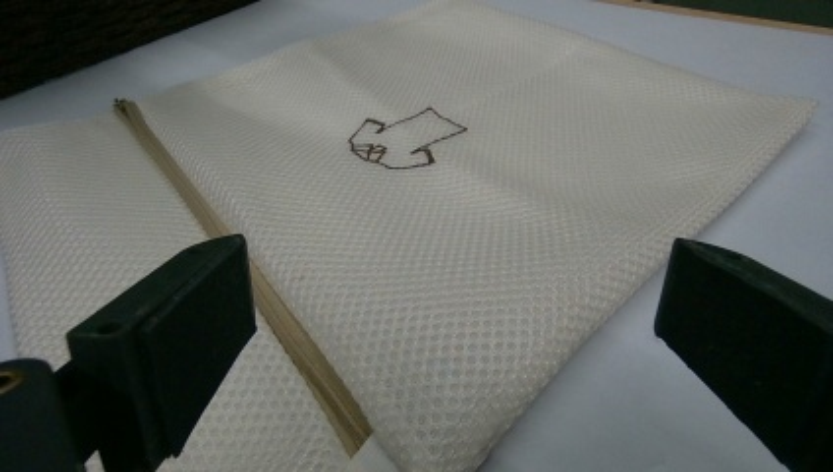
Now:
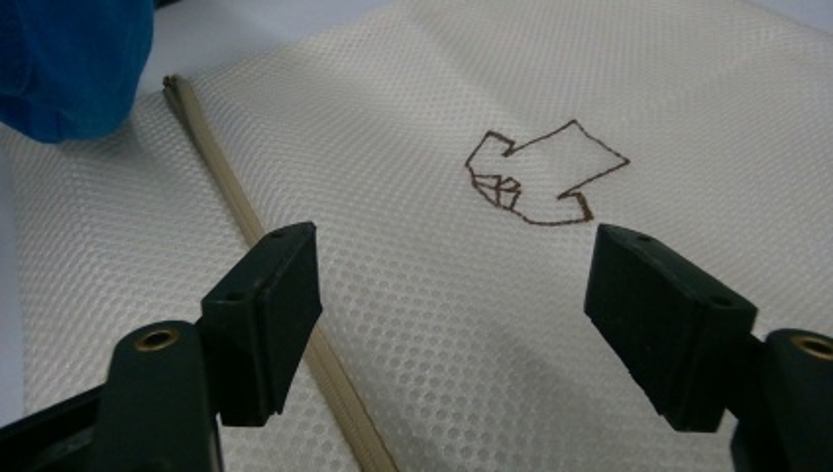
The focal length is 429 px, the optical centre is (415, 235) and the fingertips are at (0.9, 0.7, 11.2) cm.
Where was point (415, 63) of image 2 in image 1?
[315, 81]
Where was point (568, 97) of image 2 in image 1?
[428, 94]
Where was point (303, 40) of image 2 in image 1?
[229, 71]
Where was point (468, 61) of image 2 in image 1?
[354, 77]
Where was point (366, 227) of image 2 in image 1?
[275, 184]
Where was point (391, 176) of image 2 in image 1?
[294, 152]
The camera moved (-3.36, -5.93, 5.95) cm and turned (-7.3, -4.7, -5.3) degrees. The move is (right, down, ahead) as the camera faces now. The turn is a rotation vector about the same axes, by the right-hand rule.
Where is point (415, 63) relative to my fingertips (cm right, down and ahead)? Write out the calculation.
Same point in image 1: (315, 81)
Lens distortion: small
Without the rotation = (315, 81) rotated by (7.3, 4.7, 5.3) degrees = (365, 11)
Disparity in y = 11 - 63 = -52 px
Pixels from centre = 11 - 235 = -224 px
Depth = (focal length * move down - pixels from centre * move ahead) / disparity = (429 * (-5.93) - (-224) * 5.95) / (-52) = (-2543.97 - (-1332.8)) / (-52) = -1211.17 / (-52) = 23.3 cm
Right of the camera = (x - centre x) * depth / focal length = (415 - 415) * 23.3 / 429 = 0.0 cm
Down from the camera = (y - centre y) * depth / focal length = (63 - 235) * 23.3 / 429 = -9.3 cm
Offset = (right, down, depth) - fingertips = (0.0, -9.3, 23.3) - (0.9, 0.7, 11.2) = (-0.9, -10.0, 12.1) cm
Between the fingers? no
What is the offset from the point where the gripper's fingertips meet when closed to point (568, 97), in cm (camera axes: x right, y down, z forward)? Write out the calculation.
Same point in image 1: (428, 94)
Lens distortion: small
Without the rotation = (428, 94) rotated by (7.3, 4.7, 5.3) degrees = (481, 33)
Disparity in x = 481 - 568 = -87 px
Pixels from centre = 481 - 415 = 66 px
Depth = (focal length * move right - pixels from centre * move ahead) / disparity = (429 * (-3.36) - 66 * 5.95) / (-87) = (-1441.44 - 392.7) / (-87) = -1834.14 / (-87) = 21.1 cm
Right of the camera = (x - centre x) * depth / focal length = (568 - 415) * 21.1 / 429 = 7.5 cm
Down from the camera = (y - centre y) * depth / focal length = (97 - 235) * 21.1 / 429 = -6.8 cm
Offset = (right, down, depth) - fingertips = (7.5, -6.8, 21.1) - (0.9, 0.7, 11.2) = (6.6, -7.5, 9.9) cm
Between the fingers? no
